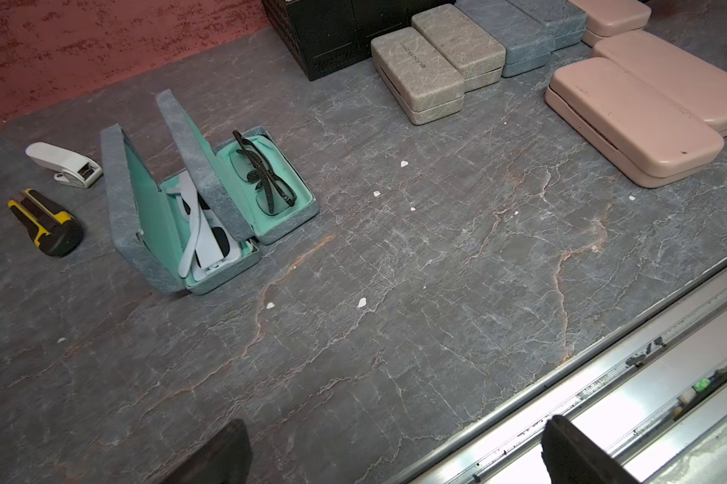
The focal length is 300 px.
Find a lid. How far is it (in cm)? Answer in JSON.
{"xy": [661, 137], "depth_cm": 26.0}
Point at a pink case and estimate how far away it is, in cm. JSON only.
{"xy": [617, 17], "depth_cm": 37.2}
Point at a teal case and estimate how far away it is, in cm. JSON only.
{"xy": [139, 203], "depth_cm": 23.5}
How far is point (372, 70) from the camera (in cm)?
43.8
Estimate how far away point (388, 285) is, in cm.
25.1
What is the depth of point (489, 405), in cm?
19.7
